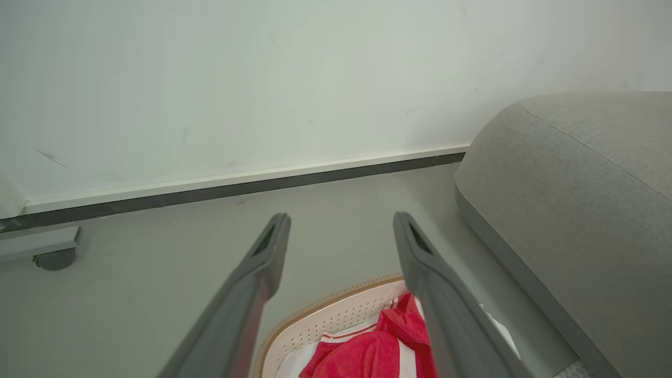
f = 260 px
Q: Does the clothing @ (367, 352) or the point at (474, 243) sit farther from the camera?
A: the point at (474, 243)
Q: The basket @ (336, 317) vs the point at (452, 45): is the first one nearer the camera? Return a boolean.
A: true
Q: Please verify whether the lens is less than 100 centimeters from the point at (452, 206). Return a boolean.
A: true
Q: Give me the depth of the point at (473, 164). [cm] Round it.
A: 57 centimeters
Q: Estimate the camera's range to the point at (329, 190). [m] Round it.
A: 0.75 meters
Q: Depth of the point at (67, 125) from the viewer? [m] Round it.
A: 0.46 meters
